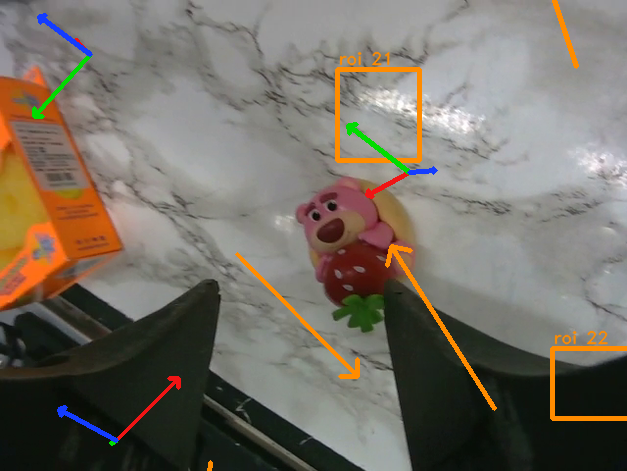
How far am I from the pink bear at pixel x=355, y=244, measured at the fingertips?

Approximately 3.4cm

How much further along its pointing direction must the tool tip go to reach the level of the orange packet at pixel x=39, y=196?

Approximately 9.5cm

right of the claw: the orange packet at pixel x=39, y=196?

No

